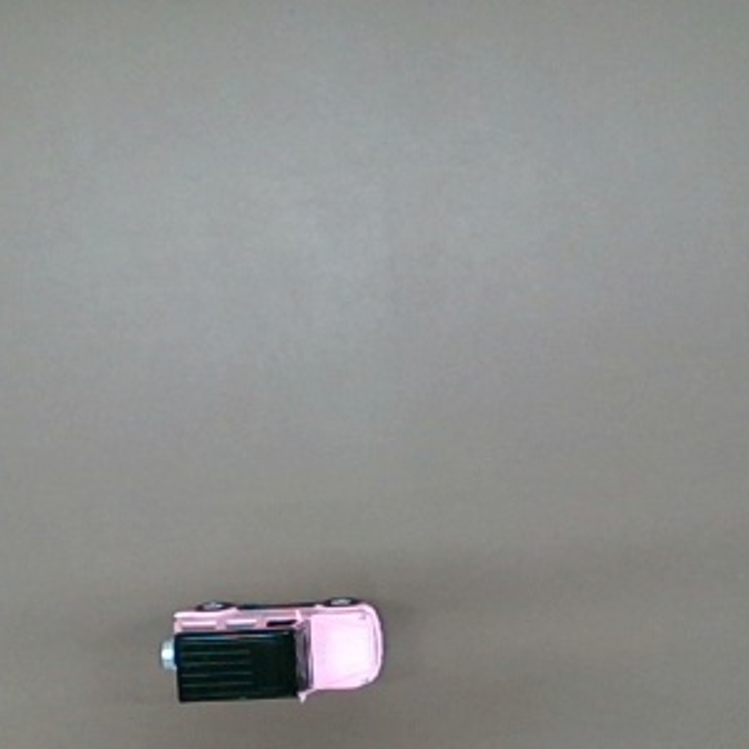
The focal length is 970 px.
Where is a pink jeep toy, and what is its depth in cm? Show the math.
Position in the image: (230, 653)
Edge pixels: (162, 654), (381, 645)
Size in the image = sqrt((381 - 162)^2 + (654 - 645)^2) = 219 px
Physical size: about 12.9 cm
Depth = focal length * physical size / size in the image = 970 * 12.9 / 219 = 57.1 cm
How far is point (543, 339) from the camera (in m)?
0.588
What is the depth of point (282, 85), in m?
0.572
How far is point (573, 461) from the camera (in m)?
0.597
